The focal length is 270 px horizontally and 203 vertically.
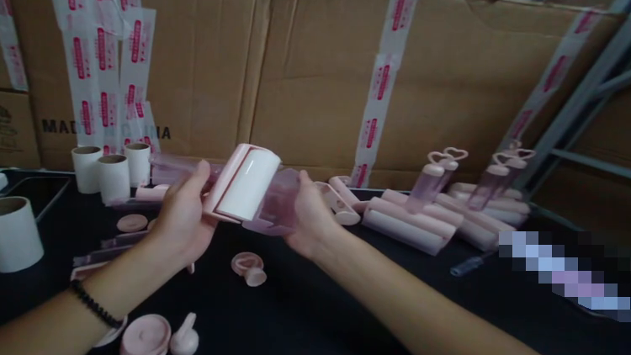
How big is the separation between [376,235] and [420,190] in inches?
5.01

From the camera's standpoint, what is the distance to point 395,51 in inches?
19.36

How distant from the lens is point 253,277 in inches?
13.21

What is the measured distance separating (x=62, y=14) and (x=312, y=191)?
502mm

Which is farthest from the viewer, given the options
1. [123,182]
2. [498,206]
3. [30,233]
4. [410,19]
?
[498,206]

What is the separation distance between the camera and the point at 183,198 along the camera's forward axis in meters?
0.261

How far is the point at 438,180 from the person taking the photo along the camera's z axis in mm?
452

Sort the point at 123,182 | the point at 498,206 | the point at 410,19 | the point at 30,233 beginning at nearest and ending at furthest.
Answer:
1. the point at 30,233
2. the point at 123,182
3. the point at 410,19
4. the point at 498,206

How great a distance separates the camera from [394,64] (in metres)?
0.512

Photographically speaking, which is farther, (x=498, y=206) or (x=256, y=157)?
(x=498, y=206)

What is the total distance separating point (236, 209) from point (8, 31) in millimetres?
496

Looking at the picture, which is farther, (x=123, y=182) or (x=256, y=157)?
(x=123, y=182)

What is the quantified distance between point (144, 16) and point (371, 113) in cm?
46.2

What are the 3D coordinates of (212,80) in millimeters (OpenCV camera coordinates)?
(-175, -221, 423)

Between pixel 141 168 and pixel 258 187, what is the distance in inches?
10.47

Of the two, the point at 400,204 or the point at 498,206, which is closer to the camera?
the point at 400,204

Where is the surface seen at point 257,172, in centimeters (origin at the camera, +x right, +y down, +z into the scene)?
(-6.9, -0.7, 32.0)

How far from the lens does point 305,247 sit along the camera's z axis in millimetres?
308

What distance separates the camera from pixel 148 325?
0.255 meters

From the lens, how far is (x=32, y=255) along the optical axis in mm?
267

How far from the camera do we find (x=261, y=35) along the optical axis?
40.0cm

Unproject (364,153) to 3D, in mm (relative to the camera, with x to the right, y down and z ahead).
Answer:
(99, -71, 620)

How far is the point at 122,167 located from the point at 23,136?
0.237 metres
